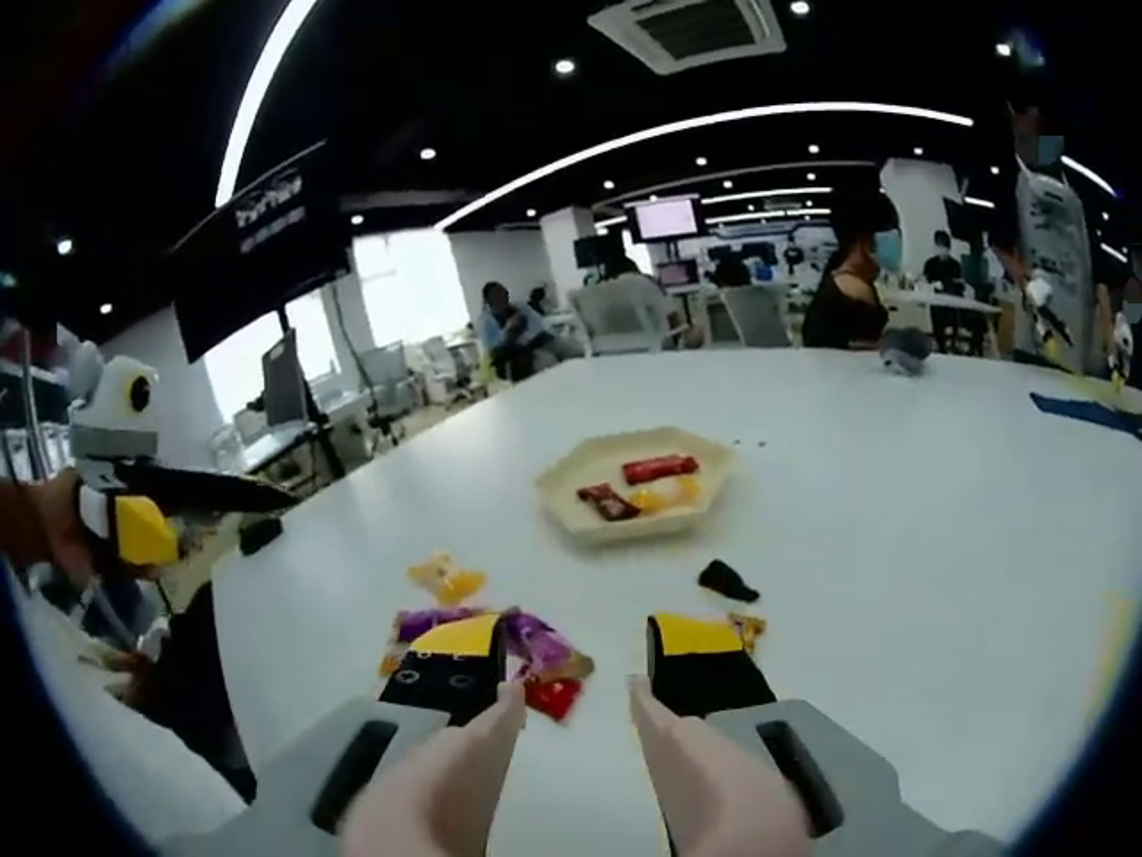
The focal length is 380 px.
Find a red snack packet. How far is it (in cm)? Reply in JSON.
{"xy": [668, 465], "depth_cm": 41.3}
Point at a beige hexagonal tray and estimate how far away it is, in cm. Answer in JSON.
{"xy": [596, 463], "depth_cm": 47.6}
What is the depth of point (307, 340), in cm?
371.4
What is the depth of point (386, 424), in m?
2.521
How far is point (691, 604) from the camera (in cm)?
24.7
